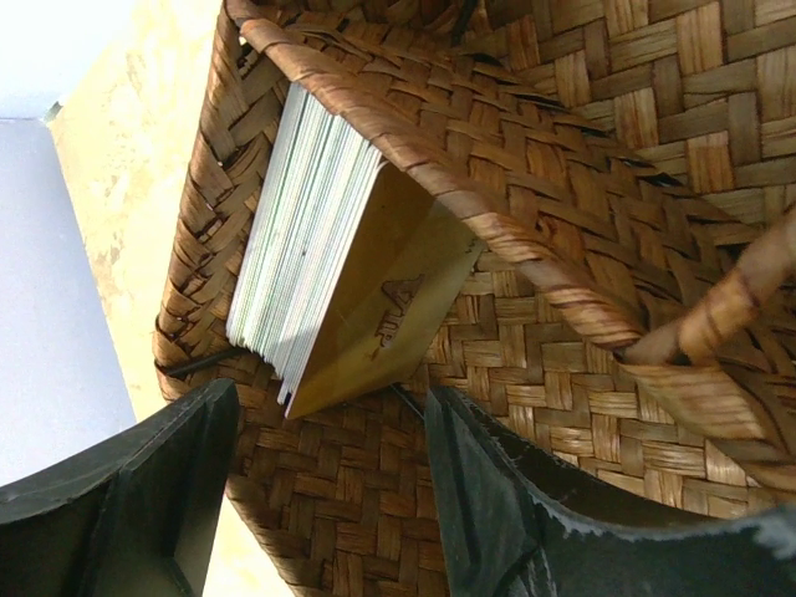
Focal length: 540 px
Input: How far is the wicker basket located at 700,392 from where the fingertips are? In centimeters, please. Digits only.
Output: 10.0
